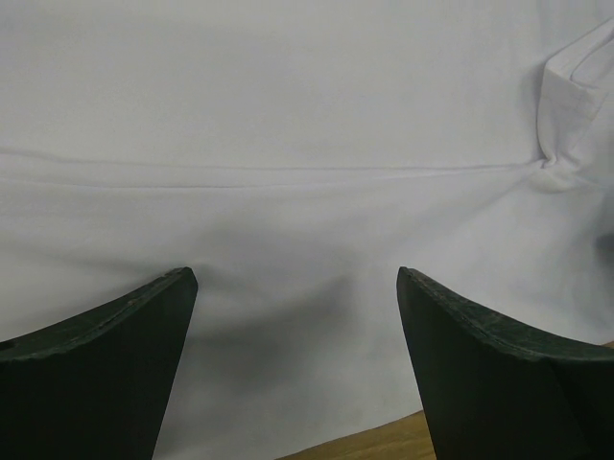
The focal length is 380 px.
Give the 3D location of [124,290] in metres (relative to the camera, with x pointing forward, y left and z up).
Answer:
(0.143, 0.071, -0.021)

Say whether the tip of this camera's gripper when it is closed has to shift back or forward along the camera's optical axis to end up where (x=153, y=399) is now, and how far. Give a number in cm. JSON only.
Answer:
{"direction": "back", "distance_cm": 3.5}

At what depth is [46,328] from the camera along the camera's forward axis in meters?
0.088

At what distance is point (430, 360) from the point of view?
11.3 cm

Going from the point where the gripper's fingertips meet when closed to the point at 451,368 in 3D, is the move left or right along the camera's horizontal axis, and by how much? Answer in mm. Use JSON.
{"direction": "right", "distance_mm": 43}

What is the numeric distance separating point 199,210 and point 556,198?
22.6cm

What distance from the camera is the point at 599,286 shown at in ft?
0.841

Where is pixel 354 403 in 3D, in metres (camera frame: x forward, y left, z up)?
(0.180, -0.022, -0.081)

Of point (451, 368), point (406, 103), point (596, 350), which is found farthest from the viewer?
point (406, 103)

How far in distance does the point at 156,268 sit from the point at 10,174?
0.059 meters

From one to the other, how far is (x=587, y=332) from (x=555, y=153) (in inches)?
4.78

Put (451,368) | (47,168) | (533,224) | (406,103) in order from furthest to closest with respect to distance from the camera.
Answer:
(533,224), (406,103), (47,168), (451,368)

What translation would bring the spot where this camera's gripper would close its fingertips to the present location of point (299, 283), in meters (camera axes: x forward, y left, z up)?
(0.022, -0.001, -0.006)

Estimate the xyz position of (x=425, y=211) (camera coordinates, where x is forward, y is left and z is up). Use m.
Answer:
(0.201, -0.062, 0.013)

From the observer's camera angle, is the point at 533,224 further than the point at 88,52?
Yes

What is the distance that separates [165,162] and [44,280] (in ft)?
0.201

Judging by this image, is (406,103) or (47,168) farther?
(406,103)

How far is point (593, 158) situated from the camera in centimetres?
25.9

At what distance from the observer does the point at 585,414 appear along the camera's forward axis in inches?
2.14

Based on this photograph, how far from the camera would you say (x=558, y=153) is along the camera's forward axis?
0.243 meters

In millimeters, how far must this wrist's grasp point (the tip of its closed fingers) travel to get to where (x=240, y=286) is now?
27

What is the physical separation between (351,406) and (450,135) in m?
0.154

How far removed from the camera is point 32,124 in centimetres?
13.4

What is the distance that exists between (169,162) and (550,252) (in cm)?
23.2

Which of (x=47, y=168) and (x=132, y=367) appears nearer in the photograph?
(x=132, y=367)

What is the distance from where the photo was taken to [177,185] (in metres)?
0.153

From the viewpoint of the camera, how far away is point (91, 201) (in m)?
0.140
